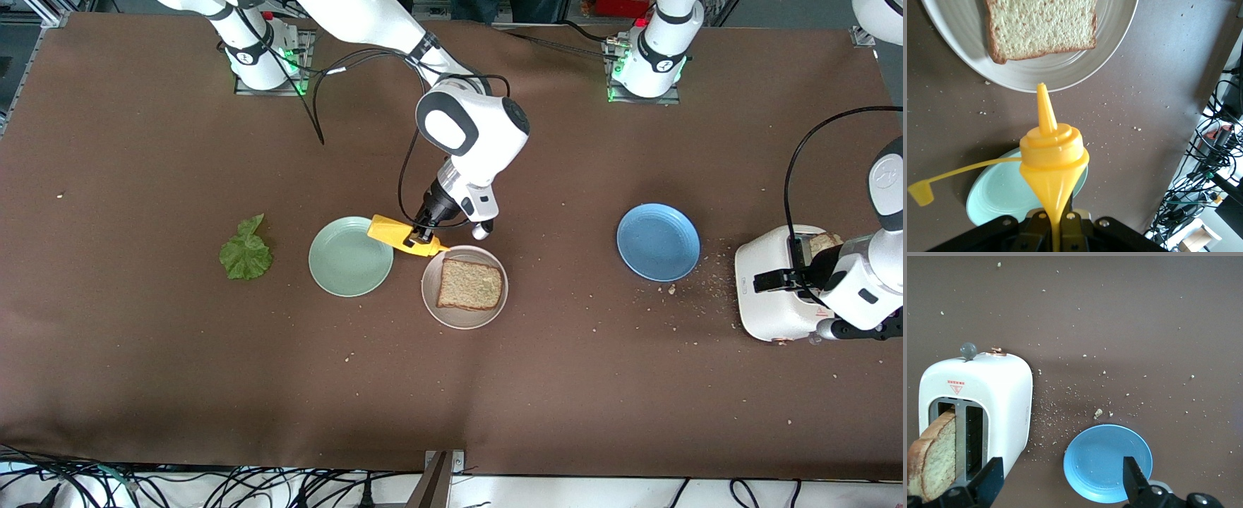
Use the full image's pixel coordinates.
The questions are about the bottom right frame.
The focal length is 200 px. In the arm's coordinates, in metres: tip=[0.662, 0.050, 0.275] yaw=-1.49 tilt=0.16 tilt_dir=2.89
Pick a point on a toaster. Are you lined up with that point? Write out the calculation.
Toaster: pixel (986, 398)
Where the gripper would land: (1078, 382)
Offset right in the picture: about -0.121 m
Offset up in the picture: about 0.016 m, after correcting for the viewing angle (in raw pixels, the point is below the landing spot)
Picture right, in the arm's axes = (cos(yaw), sin(yaw)) = (cos(-1.49), sin(-1.49)) = (0.081, -0.997)
Picture up, in the arm's axes = (-sin(yaw), cos(yaw)) = (0.997, 0.081)
Move = offset right * picture right + offset up * picture up = -0.121 * (0.081, -0.997) + 0.016 * (0.997, 0.081) = (0.006, 0.122) m
New position = tip + move = (0.662, 0.050) + (0.006, 0.122) = (0.668, 0.172) m
Length of the move = sqrt(0.006^2 + 0.122^2) = 0.122 m
Lined up (within 0.02 m)? 0.122 >= 0.02, so no
